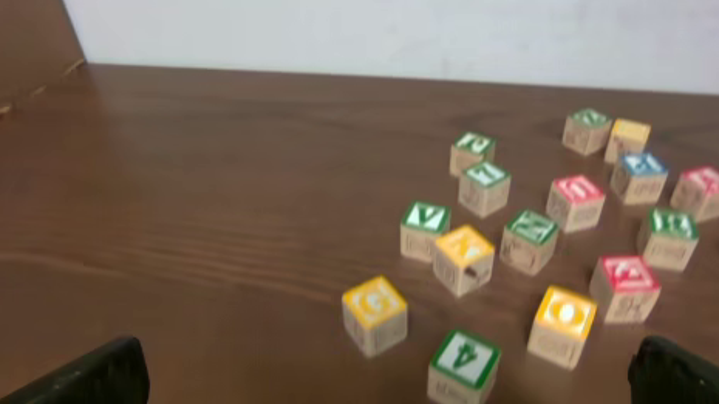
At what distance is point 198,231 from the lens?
410mm

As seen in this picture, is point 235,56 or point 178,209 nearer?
point 178,209

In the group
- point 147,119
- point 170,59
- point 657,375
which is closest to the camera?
point 657,375

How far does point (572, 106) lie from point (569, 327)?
0.33 meters

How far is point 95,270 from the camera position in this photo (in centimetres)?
38.3

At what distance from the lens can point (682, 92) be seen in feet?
1.80

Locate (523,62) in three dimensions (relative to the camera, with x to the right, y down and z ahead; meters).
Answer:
(0.190, -0.162, 0.570)

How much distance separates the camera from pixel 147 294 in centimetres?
36.2

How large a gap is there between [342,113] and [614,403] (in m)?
0.38

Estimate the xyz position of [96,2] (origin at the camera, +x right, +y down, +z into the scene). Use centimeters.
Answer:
(-33.4, -25.4, 64.5)

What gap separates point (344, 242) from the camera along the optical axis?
390 mm

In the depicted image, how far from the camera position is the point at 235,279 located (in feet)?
1.21

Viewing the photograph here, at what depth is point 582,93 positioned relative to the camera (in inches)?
21.91

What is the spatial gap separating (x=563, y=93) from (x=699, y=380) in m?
0.54

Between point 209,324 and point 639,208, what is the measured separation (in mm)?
341

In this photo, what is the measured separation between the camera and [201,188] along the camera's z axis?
1.497 ft

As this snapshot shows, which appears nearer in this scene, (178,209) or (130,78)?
(178,209)

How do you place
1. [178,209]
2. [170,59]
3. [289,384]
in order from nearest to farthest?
[289,384], [178,209], [170,59]

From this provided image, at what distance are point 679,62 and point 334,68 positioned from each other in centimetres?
39.6

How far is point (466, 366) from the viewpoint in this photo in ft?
0.88

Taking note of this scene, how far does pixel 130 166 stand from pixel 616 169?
44.5cm

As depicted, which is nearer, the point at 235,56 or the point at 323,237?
the point at 323,237

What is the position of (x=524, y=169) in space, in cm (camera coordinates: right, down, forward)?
(15.1, -3.0, 45.0)
